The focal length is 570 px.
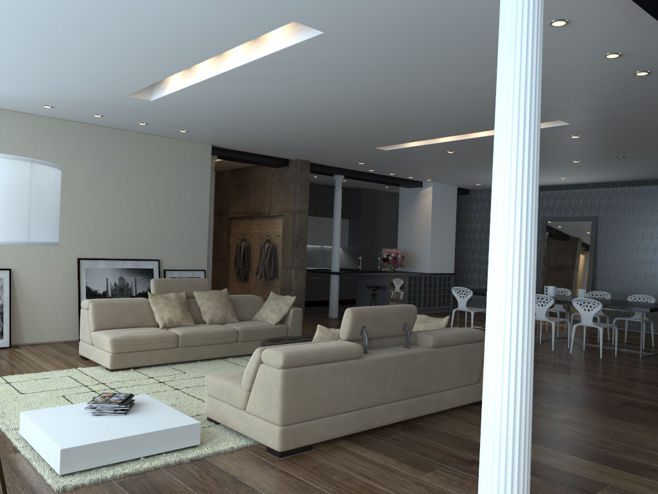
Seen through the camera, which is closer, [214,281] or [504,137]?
[504,137]

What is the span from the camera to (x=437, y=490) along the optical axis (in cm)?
334

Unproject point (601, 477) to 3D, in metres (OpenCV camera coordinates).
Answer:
(1.74, 1.47, 3.64)

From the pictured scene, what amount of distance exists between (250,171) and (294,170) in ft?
4.78

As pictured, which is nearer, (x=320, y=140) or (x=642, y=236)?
(x=320, y=140)

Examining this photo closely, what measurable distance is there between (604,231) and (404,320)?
871 centimetres

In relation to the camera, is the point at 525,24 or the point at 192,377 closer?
the point at 525,24

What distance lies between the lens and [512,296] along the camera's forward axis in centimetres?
204

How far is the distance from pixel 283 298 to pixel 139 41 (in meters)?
3.96

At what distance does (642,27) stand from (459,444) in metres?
3.20

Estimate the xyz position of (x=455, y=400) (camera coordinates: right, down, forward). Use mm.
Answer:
(1110, 1341, 4986)

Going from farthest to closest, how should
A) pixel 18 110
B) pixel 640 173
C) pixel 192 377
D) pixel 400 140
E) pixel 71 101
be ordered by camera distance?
pixel 640 173 > pixel 400 140 > pixel 18 110 > pixel 71 101 > pixel 192 377

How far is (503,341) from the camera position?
6.71 feet

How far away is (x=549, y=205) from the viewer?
500 inches

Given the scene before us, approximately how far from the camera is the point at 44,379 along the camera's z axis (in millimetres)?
5527

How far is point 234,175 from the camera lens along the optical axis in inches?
470

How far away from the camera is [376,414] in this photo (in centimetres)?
432

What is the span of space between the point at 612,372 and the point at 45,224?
266 inches

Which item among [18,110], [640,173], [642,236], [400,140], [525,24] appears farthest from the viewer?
[642,236]

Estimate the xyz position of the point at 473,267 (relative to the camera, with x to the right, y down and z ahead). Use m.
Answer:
(3.58, 0.52, 14.15)

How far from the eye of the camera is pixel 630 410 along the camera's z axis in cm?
529

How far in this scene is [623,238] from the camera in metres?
11.5

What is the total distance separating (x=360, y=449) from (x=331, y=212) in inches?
423
